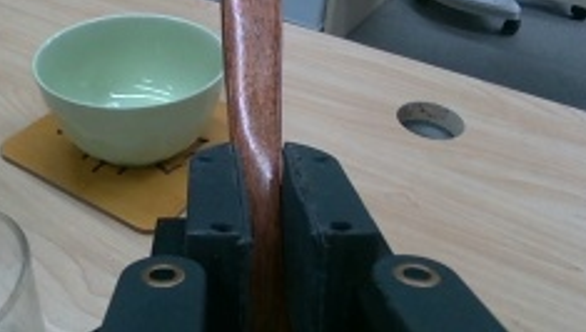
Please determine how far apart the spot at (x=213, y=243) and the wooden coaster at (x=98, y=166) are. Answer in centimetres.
Approx. 28.9 centimetres

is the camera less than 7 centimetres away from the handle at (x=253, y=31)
Nope

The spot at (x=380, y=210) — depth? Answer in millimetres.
Approx. 347 millimetres

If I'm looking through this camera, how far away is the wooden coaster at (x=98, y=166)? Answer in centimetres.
Approx. 34.0 centimetres

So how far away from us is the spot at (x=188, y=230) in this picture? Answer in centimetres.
Approx. 7.5 centimetres

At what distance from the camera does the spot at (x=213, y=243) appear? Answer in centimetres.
Approx. 7.5 centimetres

